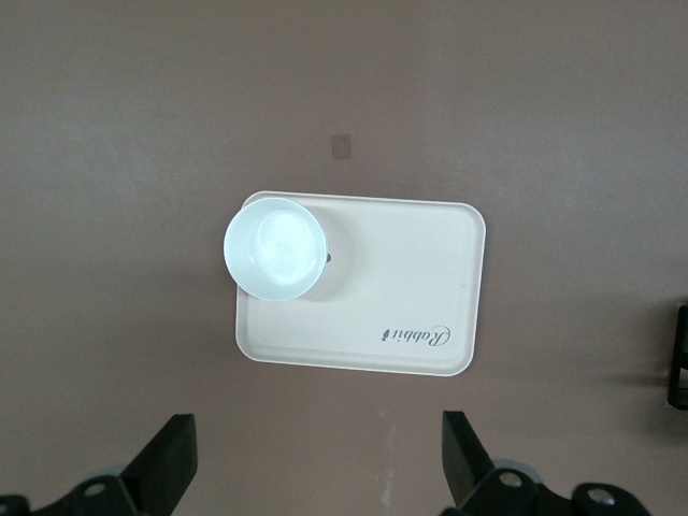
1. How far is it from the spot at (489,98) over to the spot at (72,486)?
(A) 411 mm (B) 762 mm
B
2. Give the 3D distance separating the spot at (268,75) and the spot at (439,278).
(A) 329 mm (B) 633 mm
A
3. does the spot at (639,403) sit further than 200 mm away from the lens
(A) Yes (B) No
A
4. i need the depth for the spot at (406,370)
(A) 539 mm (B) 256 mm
A
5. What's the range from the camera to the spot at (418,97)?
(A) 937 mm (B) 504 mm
B
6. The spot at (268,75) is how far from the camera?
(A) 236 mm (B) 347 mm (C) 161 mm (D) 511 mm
D
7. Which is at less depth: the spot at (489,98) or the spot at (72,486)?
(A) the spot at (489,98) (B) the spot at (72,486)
A
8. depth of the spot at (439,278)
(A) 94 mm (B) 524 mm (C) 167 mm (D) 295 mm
B
